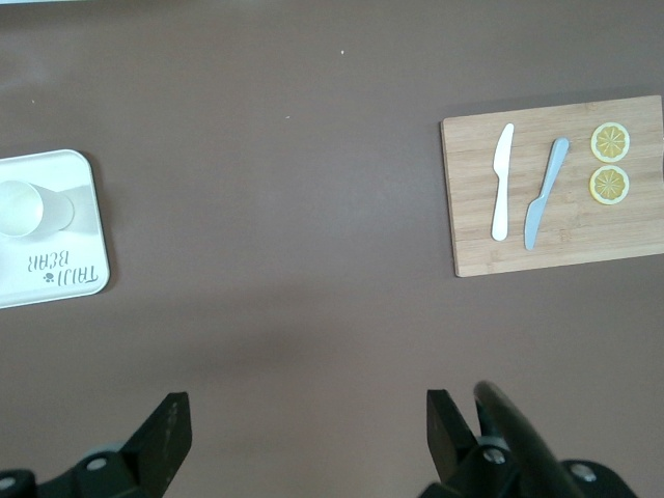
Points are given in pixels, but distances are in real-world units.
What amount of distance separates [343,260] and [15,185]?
0.48 meters

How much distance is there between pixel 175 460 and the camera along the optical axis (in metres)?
0.14

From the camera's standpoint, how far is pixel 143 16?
0.59m

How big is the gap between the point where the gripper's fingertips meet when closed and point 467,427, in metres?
0.07

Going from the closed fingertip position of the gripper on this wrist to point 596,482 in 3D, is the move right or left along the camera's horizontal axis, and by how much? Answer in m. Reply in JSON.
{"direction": "right", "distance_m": 0.071}

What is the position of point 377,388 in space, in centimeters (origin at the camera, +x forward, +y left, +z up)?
(62.5, -6.6, -21.5)

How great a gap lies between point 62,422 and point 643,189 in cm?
96.2

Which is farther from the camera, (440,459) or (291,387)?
(291,387)

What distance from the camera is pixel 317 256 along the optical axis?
24.22 inches

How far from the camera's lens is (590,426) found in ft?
2.06

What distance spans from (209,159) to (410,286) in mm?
363

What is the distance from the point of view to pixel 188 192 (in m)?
0.61

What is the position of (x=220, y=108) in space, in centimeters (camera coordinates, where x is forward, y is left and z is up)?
(60.4, 17.2, 21.5)

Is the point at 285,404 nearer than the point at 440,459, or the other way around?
the point at 440,459

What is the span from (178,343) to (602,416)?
67.5 centimetres

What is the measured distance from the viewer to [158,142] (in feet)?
1.99

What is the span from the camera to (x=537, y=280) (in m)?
0.62

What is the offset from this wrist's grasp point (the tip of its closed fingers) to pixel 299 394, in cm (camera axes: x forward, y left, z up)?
(46.1, 4.4, -16.5)

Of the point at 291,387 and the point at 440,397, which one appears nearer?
the point at 440,397

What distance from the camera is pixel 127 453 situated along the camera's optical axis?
0.11 meters

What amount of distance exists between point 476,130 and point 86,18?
0.61 meters

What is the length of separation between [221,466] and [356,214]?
450 millimetres

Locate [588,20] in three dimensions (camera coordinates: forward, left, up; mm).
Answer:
(600, -383, 348)

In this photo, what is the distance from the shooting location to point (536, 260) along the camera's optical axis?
60.2 cm

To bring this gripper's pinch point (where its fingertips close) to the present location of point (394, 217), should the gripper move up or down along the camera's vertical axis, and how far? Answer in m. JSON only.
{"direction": "up", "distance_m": 0.111}
